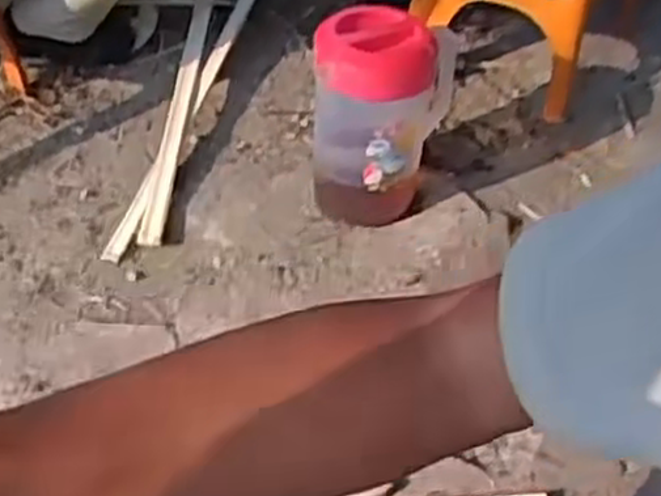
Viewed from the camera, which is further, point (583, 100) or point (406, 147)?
point (583, 100)

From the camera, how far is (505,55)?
183.1 cm

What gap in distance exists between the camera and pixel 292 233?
1.435 meters

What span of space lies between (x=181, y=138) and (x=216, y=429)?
1.251 metres

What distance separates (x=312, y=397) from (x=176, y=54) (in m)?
1.441

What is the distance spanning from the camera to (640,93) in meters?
1.749

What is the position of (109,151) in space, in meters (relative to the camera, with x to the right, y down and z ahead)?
(-0.343, -0.150, 1.587)

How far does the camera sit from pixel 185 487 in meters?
0.371

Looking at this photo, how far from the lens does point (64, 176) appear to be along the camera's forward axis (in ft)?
5.007

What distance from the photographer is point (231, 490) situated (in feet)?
1.253

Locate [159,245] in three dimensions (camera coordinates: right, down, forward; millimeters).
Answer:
(-236, -4, 1408)

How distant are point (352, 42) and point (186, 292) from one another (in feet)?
1.278

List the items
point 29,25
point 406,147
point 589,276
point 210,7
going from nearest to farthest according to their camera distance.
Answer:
point 589,276
point 406,147
point 29,25
point 210,7

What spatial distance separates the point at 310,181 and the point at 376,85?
0.268 meters

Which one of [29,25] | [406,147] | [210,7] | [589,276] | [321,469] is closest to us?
[589,276]

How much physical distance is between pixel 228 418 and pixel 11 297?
1.035 meters

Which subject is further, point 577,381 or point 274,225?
point 274,225

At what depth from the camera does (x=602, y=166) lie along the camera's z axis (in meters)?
1.641

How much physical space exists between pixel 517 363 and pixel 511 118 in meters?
1.384

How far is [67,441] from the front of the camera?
1.134 feet

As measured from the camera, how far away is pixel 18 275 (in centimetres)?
136.2

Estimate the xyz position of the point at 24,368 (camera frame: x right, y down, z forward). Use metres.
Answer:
(-0.369, 0.145, 1.235)

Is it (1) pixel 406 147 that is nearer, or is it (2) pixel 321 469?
(2) pixel 321 469
